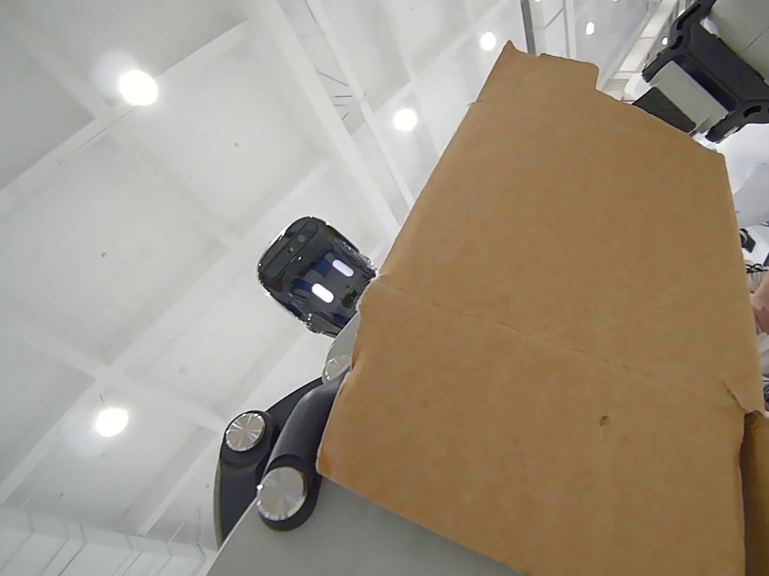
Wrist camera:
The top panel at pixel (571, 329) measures 7.9 cm across.
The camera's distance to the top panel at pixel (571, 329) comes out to 7.1 cm.
